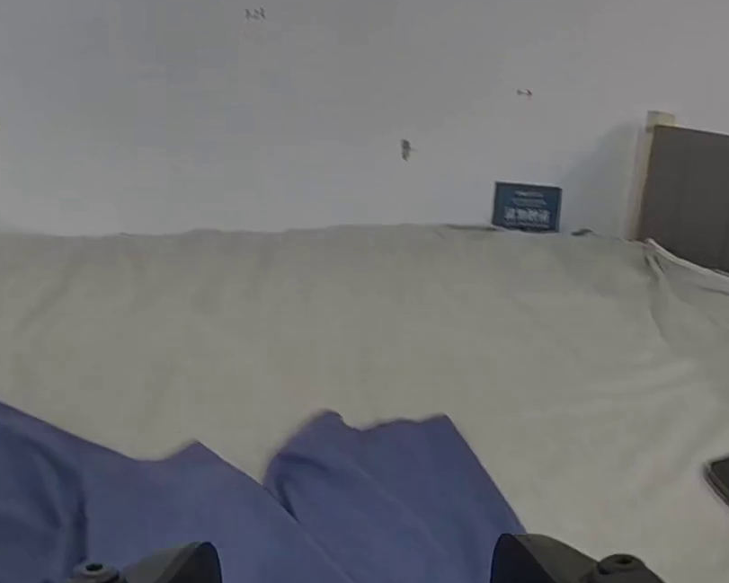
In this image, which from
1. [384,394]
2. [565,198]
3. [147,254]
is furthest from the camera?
[565,198]

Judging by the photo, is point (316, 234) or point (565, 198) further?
point (565, 198)

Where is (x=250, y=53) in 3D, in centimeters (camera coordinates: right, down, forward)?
(-24.1, -50.7, 99.9)

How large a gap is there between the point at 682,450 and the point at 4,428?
0.607m

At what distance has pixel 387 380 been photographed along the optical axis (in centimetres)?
49.1

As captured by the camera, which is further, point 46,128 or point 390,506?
point 46,128

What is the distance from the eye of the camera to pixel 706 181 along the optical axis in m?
0.877

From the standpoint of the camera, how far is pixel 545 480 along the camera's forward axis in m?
0.365

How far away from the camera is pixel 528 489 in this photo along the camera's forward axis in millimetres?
356

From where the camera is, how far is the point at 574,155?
116.7 centimetres

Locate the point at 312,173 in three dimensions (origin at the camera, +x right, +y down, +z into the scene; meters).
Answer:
(-0.115, -0.260, 1.106)

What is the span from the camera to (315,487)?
1.102 ft

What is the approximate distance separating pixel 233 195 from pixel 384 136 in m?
0.357

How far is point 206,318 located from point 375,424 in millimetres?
284

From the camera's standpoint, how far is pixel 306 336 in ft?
1.885

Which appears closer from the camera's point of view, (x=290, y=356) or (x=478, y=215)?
(x=290, y=356)

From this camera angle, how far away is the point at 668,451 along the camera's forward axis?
15.58 inches

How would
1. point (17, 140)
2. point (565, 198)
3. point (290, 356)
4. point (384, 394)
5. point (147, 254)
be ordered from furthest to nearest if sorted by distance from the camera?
point (565, 198), point (17, 140), point (147, 254), point (290, 356), point (384, 394)

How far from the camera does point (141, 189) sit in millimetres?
1061

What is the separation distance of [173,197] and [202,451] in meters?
0.843

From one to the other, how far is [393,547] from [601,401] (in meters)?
0.283

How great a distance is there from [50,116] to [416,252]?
0.865 metres

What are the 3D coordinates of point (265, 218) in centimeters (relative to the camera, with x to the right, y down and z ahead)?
(-22.0, -16.3, 112.2)
